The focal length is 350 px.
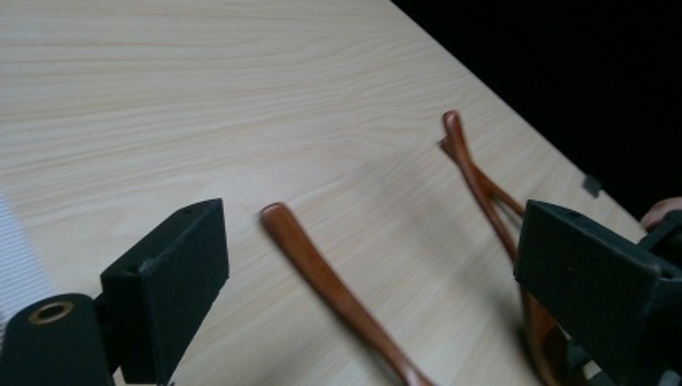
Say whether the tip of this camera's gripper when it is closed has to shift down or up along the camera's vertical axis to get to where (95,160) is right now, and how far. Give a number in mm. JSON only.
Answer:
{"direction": "up", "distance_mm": 23}

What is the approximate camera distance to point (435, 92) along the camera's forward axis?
0.38m

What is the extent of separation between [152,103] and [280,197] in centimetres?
8.9

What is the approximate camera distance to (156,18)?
0.801 ft

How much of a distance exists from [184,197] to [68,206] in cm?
4.5

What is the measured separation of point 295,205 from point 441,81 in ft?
0.95

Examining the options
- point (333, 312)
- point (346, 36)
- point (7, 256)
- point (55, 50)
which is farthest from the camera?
point (346, 36)

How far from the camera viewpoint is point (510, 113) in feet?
1.47

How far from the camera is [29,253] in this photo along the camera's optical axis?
0.415 ft

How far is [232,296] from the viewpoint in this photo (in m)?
0.15

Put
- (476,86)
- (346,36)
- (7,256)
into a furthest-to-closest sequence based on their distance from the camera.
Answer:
(476,86)
(346,36)
(7,256)

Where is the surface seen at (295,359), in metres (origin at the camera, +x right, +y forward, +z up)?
(-0.019, 0.145, -0.069)

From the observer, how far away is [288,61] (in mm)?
285

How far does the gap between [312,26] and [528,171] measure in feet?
0.87

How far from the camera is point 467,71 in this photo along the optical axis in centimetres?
47.2

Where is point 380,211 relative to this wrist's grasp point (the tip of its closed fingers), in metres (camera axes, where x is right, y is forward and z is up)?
(0.016, 0.110, -0.004)

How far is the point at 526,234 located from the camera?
92mm

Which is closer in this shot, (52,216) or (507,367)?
(52,216)

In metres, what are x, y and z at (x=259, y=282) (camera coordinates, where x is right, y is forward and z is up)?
(-0.037, 0.159, -0.041)

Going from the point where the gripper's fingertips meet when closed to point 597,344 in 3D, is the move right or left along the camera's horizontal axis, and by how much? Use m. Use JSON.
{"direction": "right", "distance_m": 0.043}

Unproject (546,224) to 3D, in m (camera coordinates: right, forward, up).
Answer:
(0.050, 0.085, -0.008)

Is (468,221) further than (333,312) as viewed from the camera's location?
Yes

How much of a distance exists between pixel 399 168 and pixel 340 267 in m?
0.11

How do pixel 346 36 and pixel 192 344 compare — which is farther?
pixel 346 36

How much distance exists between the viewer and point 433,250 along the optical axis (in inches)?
8.80

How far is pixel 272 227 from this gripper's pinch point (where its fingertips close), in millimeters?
76

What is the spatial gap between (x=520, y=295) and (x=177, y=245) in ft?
0.72
